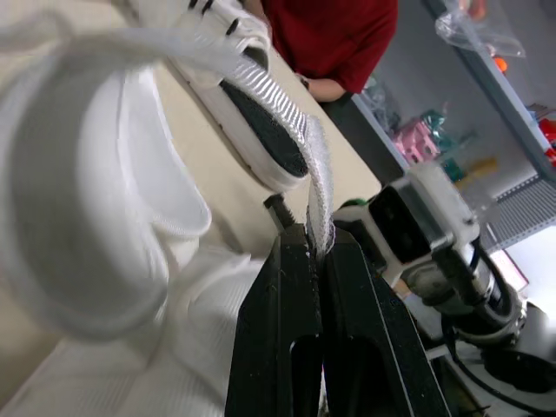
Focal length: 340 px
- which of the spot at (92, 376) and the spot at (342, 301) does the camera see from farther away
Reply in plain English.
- The spot at (92, 376) is more distant.
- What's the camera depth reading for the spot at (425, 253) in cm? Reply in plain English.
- Roughly 17.7 centimeters from the viewpoint.
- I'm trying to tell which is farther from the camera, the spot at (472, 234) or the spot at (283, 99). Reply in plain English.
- the spot at (472, 234)
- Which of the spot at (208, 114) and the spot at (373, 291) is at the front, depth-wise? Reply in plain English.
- The nearer one is the spot at (373, 291).
